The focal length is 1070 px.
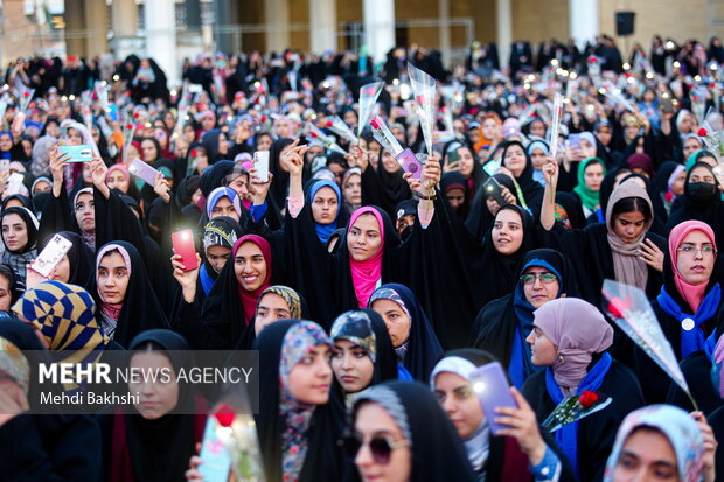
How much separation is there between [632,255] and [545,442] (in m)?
3.11

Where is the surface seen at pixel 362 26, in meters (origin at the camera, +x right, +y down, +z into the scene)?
(0.02, -5.59, 27.86)

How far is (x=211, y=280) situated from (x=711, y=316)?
107 inches

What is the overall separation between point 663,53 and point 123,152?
1370cm

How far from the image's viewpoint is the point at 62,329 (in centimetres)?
432

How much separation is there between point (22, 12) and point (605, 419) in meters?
43.1

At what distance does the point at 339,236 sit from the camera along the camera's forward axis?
6.50 meters

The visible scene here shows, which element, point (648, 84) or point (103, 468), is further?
point (648, 84)

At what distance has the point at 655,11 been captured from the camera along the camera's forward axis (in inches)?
1212

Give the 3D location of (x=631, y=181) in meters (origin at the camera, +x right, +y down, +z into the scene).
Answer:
(1.63, -0.36, 6.50)

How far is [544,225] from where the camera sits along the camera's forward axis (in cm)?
648

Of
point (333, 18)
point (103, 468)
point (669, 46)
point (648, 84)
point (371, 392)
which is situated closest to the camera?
point (371, 392)

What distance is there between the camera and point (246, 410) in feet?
10.9

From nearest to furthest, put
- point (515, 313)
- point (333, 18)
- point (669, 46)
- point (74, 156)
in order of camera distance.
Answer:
point (515, 313) → point (74, 156) → point (669, 46) → point (333, 18)

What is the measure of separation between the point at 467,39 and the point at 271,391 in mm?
28781

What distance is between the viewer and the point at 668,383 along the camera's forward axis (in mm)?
5023

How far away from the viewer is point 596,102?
13.7 meters

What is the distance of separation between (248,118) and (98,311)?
6598mm

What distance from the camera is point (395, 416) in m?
2.91

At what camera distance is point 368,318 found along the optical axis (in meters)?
4.07

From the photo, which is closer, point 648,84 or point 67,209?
point 67,209

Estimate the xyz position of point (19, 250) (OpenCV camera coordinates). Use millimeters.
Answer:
(-2091, 57, 6531)

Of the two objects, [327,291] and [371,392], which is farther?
[327,291]
